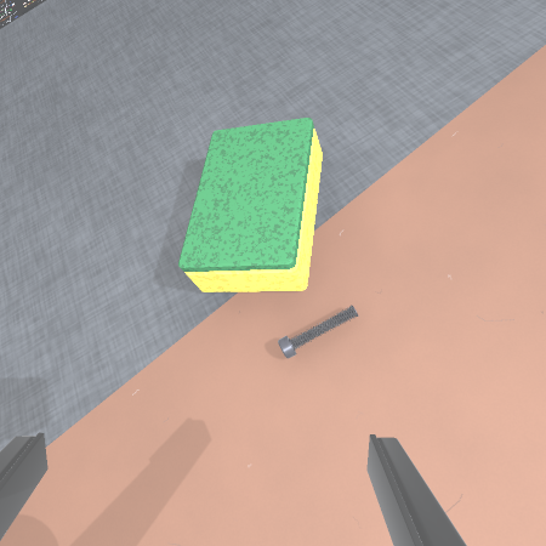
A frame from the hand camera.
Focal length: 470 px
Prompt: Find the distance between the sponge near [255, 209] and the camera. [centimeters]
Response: 22.0cm.

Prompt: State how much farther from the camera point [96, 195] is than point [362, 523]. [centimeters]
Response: About 13.5cm.

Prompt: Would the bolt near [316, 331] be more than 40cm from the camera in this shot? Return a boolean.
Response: False

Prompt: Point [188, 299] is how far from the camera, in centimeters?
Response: Point [188, 299] sits about 24.2cm away.

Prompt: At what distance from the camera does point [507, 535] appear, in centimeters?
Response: That's 15.6cm.

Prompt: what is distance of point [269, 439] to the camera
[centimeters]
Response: Maybe 19.4cm.

